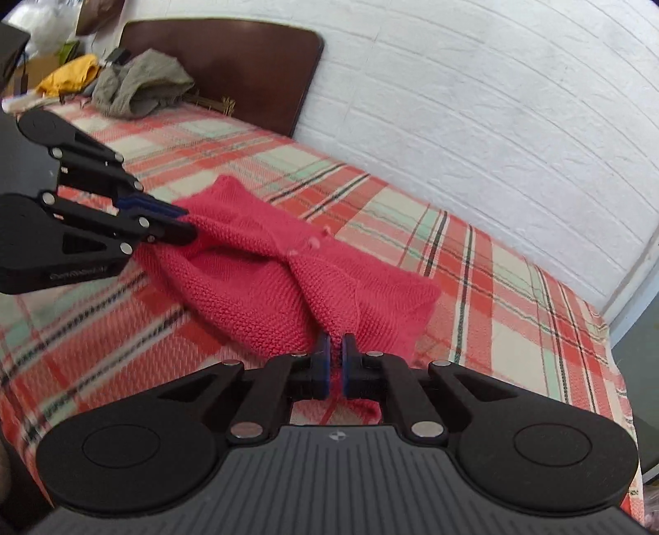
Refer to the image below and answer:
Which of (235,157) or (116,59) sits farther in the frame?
(116,59)

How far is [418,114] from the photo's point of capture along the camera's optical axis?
0.523 m

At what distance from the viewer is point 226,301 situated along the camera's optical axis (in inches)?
6.93

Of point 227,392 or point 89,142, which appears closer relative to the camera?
point 227,392

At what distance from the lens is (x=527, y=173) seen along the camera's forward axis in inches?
19.09

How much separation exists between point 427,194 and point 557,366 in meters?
0.407

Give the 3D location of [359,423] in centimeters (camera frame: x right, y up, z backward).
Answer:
(1.3, -9.4, -16.8)

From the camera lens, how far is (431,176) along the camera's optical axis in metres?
0.566

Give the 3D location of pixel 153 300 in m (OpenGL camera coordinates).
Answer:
(-0.133, -0.024, -0.192)

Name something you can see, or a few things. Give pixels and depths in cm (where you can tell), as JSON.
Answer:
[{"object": "dark brown headboard", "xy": [231, 66], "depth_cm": 59.6}, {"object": "yellow cloth", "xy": [70, 78]}, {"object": "grey-green garment", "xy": [140, 84], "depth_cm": 45.1}, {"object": "red garment", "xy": [264, 284], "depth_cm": 20.0}]

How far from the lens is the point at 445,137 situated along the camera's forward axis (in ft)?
1.716

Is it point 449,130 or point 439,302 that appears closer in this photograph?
point 439,302

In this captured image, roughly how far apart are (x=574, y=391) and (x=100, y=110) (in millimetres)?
958

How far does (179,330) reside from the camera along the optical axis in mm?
180

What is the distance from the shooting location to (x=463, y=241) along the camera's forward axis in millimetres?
443

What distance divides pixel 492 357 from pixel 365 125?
0.491 meters

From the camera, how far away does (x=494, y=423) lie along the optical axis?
0.179ft

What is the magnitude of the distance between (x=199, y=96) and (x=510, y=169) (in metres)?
0.753
